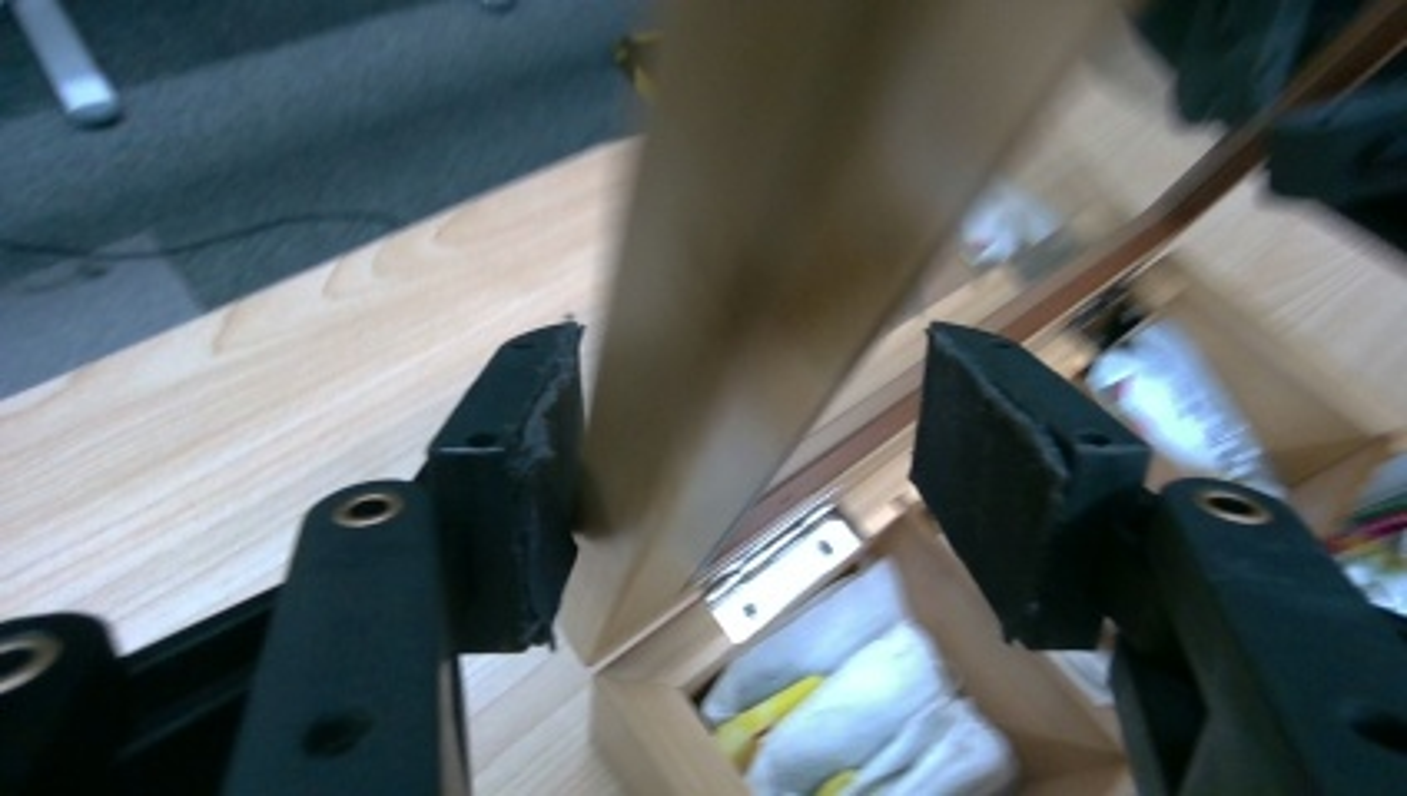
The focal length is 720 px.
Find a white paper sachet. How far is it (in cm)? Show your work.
Pixel: (841, 724)
Edges: (819, 688), (874, 755)
Size in pixels = sqrt((874 - 819)^2 + (755 - 688)^2) = 87 px
Real size ≈ 2.0 cm
Depth = focal length * real size / size in pixels = 720 * 2.0 / 87 = 16.6 cm
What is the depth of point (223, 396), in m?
0.241
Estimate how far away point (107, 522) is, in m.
0.213
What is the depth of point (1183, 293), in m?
0.230
